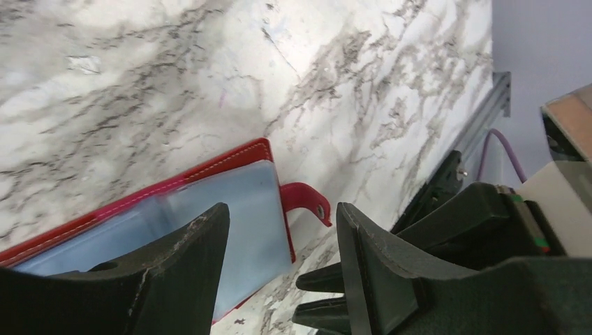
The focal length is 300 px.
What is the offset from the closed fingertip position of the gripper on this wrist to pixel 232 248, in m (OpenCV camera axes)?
(-0.033, 0.028, 0.033)

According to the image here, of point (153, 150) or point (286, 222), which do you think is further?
point (286, 222)

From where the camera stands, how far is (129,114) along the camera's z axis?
14.2 centimetres

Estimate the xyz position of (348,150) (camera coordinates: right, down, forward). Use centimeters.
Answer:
(4.3, -1.8, 26.4)

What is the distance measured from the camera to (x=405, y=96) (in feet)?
1.03

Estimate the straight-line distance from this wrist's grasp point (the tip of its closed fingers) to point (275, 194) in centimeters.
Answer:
4.6

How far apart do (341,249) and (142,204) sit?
9.9 centimetres

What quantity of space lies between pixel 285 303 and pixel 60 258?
0.17m

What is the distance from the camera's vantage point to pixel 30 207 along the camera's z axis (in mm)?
123

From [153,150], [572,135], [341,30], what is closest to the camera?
[572,135]

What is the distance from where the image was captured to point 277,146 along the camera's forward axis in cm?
20.8

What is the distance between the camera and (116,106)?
0.14m

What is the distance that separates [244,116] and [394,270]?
14.1cm

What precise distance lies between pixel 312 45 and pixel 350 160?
0.10m

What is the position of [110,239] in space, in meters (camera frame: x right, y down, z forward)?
(-0.086, 0.031, 0.137)

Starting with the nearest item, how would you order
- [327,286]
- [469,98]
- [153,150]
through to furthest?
[153,150], [327,286], [469,98]

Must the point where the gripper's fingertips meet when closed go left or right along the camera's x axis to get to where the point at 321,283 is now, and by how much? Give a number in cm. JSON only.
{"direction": "right", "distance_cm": 2.1}

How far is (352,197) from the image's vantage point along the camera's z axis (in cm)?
28.2

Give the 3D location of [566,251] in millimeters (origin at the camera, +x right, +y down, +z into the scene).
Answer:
(110, 33, 123)

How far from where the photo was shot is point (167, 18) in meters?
0.14

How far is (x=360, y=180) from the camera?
0.936 ft

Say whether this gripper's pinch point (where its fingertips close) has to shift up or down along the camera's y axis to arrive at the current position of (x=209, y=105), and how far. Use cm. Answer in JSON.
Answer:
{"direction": "up", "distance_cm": 5.5}

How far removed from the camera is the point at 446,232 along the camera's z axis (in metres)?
0.15

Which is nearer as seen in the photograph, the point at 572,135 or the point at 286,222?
the point at 572,135

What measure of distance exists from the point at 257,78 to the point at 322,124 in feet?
0.23

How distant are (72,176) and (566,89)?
65.6 cm
